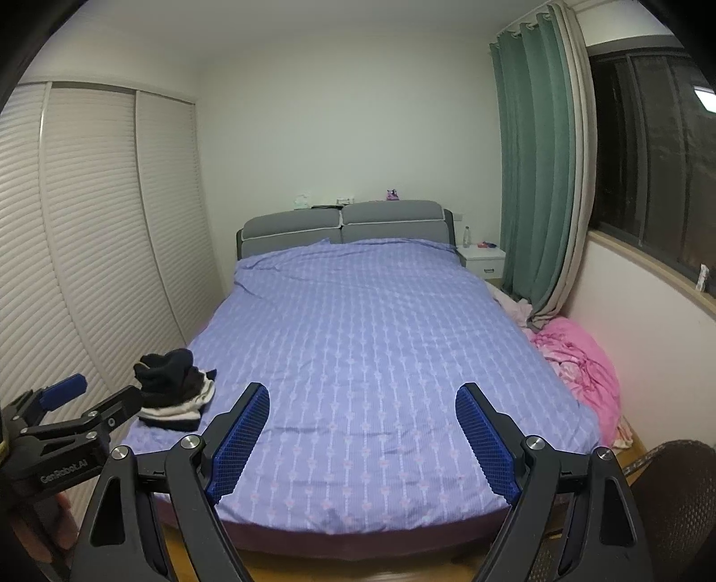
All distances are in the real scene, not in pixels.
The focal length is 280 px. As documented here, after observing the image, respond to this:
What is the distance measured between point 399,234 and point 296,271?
2.927 ft

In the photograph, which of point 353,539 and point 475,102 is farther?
point 475,102

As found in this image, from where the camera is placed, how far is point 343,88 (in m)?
1.871

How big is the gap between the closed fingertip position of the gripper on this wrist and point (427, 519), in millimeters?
664

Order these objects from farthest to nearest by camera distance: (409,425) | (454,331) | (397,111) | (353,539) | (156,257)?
(397,111), (156,257), (454,331), (409,425), (353,539)

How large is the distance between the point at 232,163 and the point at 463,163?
2.166 m

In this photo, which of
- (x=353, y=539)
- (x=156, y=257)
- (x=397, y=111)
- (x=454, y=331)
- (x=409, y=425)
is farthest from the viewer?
(x=397, y=111)

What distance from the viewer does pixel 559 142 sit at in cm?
118.5

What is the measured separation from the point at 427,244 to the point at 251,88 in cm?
221.7

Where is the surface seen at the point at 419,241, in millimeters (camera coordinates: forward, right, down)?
(2126, 480, -537)

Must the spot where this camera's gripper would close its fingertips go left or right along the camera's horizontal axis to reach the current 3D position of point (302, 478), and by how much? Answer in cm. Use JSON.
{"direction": "left", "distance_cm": 15.6}

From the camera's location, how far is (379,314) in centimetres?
135.5

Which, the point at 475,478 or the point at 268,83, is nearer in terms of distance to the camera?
the point at 475,478

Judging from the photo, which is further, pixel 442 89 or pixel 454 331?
pixel 442 89

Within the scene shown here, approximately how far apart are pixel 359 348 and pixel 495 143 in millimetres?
2310

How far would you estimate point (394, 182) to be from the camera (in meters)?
2.283

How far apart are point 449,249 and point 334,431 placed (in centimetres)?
184.3

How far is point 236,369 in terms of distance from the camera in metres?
1.048

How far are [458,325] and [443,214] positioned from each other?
1.357m

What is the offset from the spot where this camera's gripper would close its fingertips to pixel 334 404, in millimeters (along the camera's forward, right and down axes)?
(736, -80, 278)

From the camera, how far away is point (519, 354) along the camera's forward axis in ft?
3.277

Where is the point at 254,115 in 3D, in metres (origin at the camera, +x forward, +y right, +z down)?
(1.955, -0.965, -1.791)

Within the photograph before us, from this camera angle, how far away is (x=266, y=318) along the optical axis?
4.624 feet

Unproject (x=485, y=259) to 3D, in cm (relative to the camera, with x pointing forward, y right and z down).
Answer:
(231.7, 115.9, -45.2)

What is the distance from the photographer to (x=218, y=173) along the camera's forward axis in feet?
7.170

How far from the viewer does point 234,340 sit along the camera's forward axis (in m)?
1.240

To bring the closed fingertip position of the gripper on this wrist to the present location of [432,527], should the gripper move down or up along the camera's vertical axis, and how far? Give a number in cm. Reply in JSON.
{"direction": "down", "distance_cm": 52.4}
